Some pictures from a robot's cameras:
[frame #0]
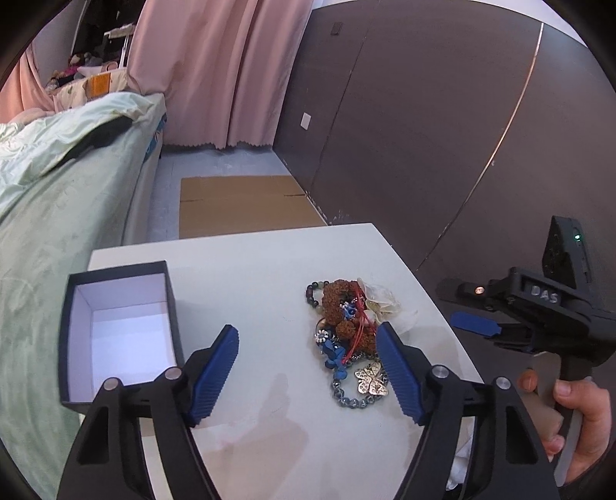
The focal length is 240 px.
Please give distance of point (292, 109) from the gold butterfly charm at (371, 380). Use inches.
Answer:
About 62.7 in.
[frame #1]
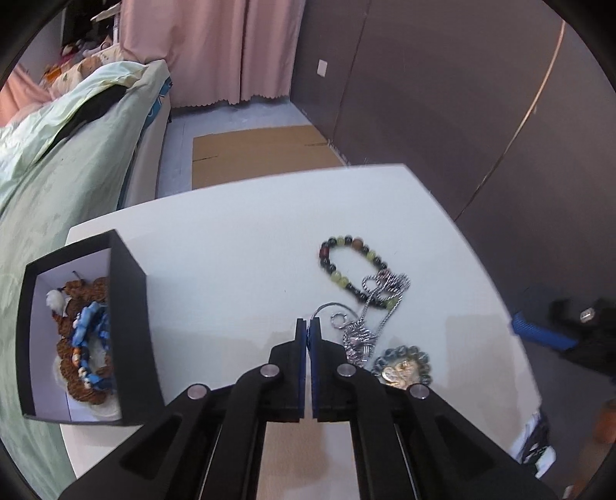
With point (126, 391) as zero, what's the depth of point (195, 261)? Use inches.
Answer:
About 3.9 in.
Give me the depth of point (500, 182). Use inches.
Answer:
About 16.3 in.
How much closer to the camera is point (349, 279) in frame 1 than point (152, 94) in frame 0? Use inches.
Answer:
27.3 in.
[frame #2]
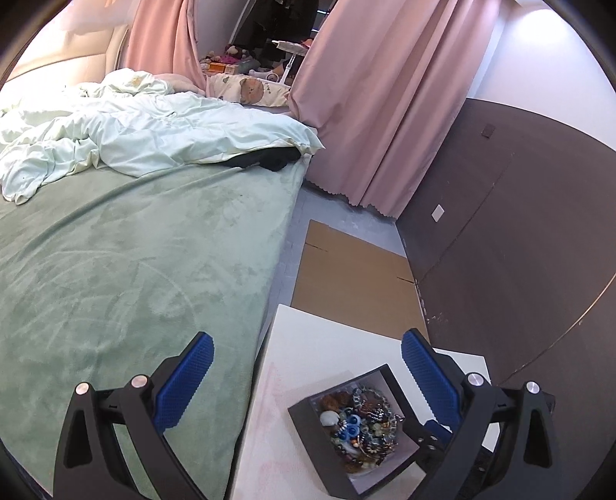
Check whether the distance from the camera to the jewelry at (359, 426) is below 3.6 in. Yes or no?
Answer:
No.
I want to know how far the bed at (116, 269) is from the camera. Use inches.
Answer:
About 9.8 in.
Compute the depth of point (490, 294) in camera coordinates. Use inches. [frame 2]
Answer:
About 29.2 in.
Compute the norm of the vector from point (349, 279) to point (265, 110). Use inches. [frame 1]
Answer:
About 60.3 in.
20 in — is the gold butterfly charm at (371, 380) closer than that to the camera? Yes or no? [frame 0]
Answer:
Yes.
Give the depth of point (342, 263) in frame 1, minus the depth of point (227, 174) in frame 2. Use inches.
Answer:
-13.1 in.
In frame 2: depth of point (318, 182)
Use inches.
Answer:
About 63.8 in.
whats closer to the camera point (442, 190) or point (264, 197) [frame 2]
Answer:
Point (264, 197).
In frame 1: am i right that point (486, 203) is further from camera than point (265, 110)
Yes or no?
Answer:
No.
